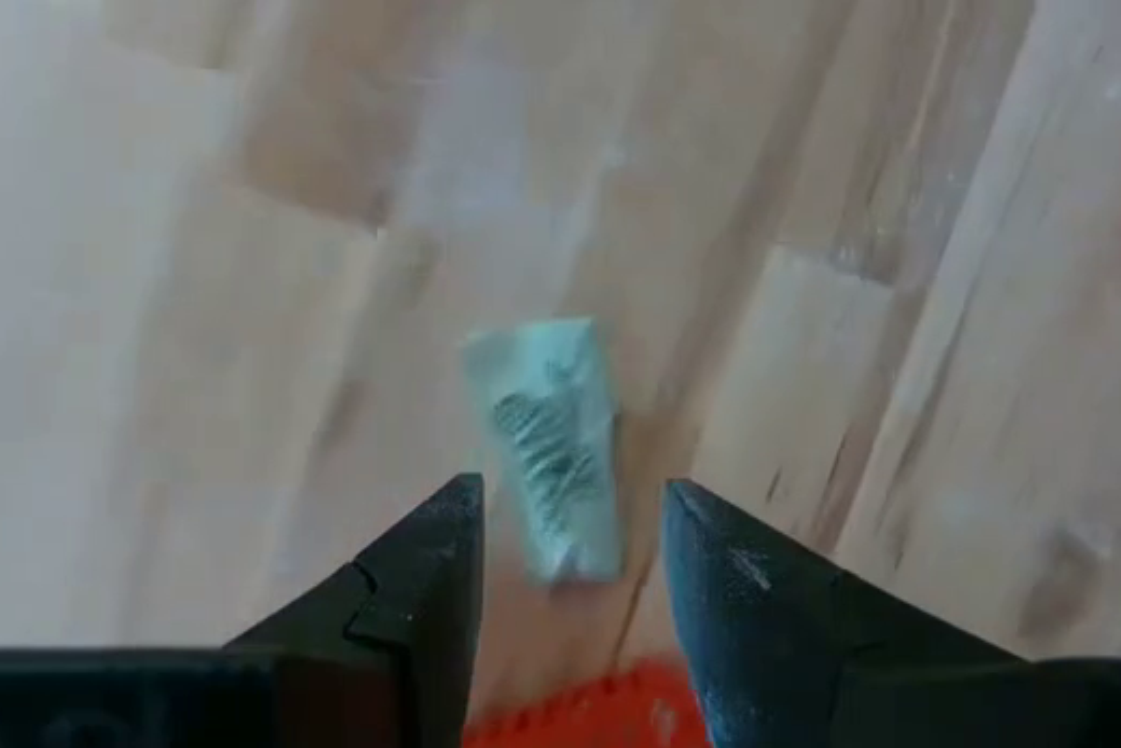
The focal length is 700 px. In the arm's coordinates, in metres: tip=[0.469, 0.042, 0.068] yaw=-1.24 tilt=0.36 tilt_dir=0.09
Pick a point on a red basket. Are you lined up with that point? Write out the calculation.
Red basket: pixel (624, 725)
Spot straight below the gripper: (541, 473)
Error right in the picture ≈ 0.021 m
Error up in the picture ≈ -0.063 m
Picture right, in the arm's axes = (cos(yaw), sin(yaw)) = (cos(-1.24), sin(-1.24)) = (0.325, -0.946)
Picture up, in the arm's axes = (-sin(yaw), cos(yaw)) = (0.946, 0.325)
Move = error right × picture right + error up × picture up = 0.021 × (0.325, -0.946) + (-0.063) × (0.946, 0.325) = (-0.053, -0.040) m
Target = tip + move = (0.469, 0.042) + (-0.053, -0.040) = (0.416, 0.002) m
Length of the move = √((-0.053)² + (-0.040)²) = 0.066 m
Lined up (within 0.02 m)? 0.066 ≥ 0.02, so no
